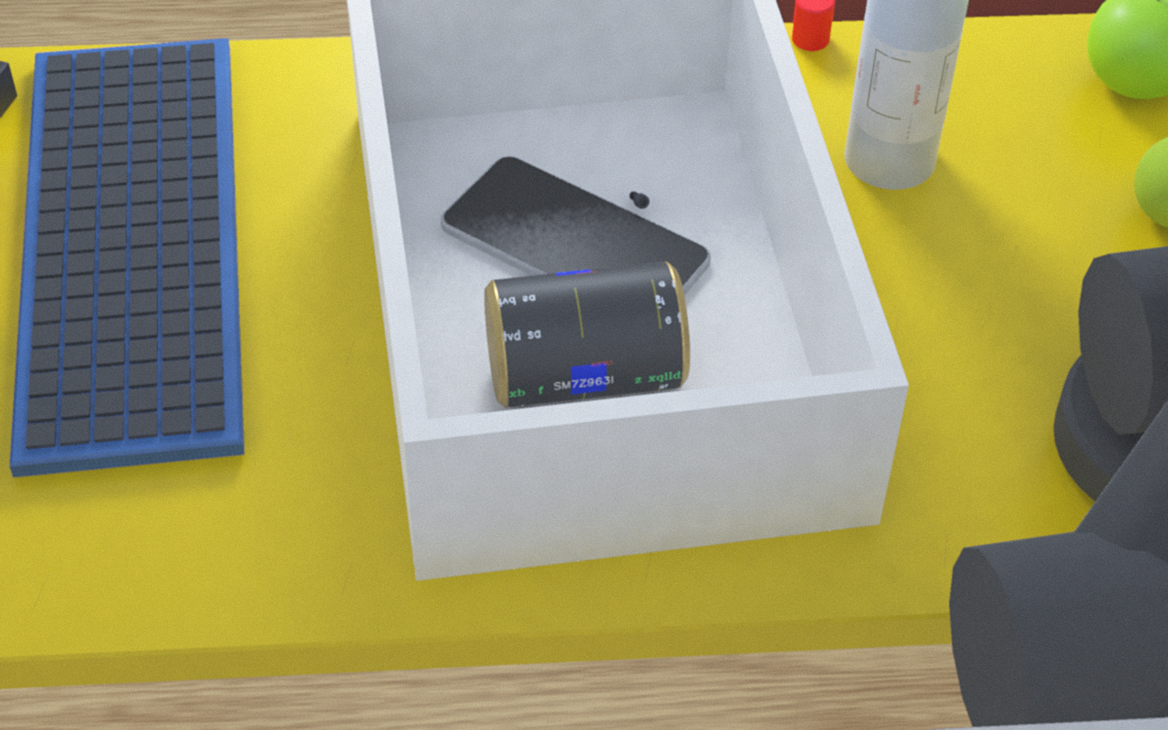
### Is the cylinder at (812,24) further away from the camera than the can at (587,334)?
Yes.

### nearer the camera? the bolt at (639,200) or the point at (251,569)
point at (251,569)

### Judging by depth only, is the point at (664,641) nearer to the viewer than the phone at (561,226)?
Yes.

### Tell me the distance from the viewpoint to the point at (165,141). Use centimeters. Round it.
129

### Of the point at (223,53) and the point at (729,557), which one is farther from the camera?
point at (223,53)

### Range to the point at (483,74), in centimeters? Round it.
131

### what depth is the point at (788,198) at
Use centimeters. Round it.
120

